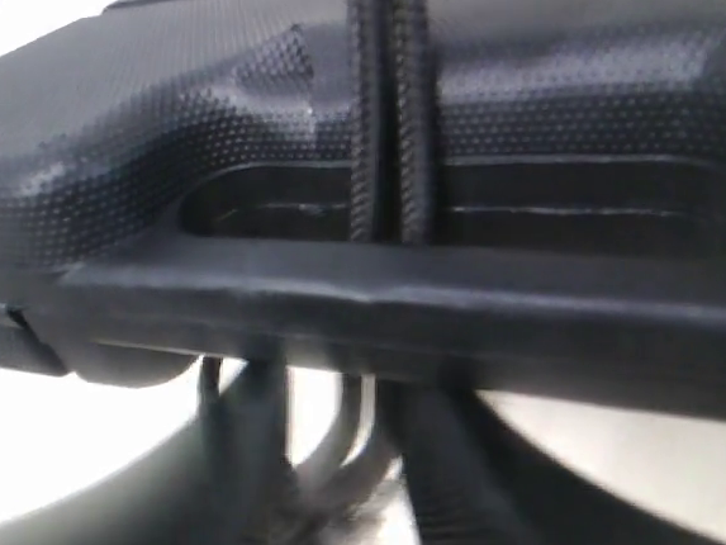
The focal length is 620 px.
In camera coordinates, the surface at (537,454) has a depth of 8.1 centimetres.
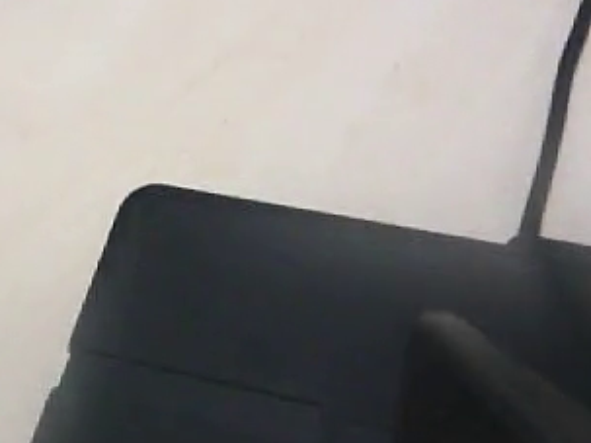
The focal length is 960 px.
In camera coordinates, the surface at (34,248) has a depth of 38.4 centimetres.
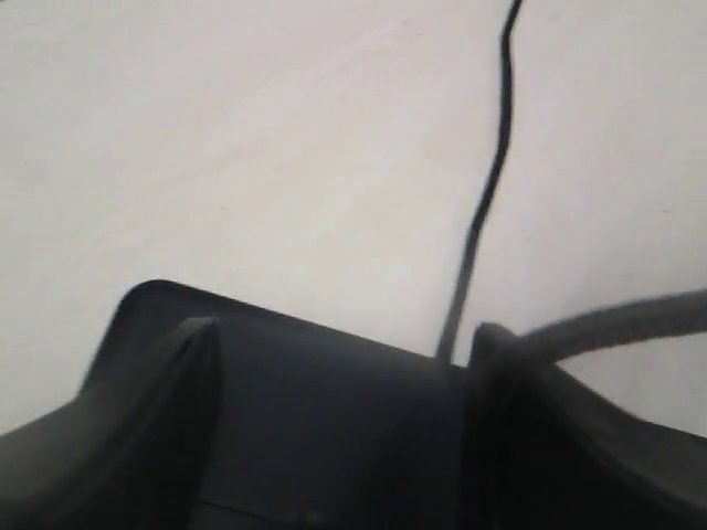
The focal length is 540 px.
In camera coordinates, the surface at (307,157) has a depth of 31.0 centimetres.
